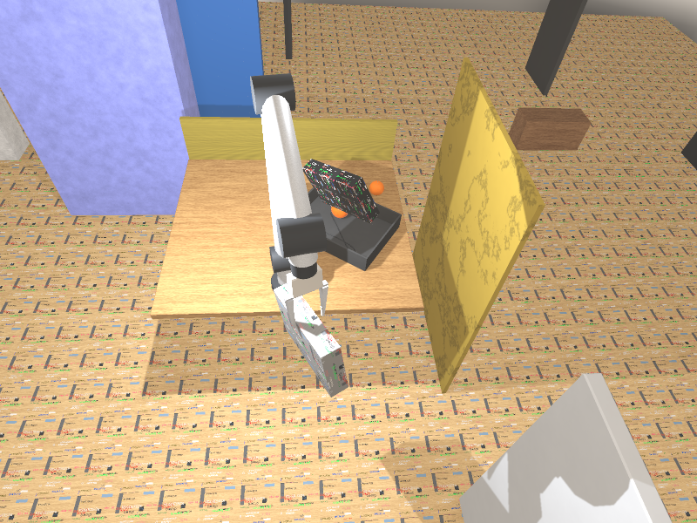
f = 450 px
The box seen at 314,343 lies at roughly 1.17 m from the camera.
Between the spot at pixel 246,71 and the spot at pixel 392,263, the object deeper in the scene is the spot at pixel 246,71.
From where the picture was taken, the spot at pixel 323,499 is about 1.93 m away.
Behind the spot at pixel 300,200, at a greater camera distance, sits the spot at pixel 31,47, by 1.05 m.
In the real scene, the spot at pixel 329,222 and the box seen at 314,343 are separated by 0.86 m, point to point.
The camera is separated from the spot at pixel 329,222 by 1.95 m.
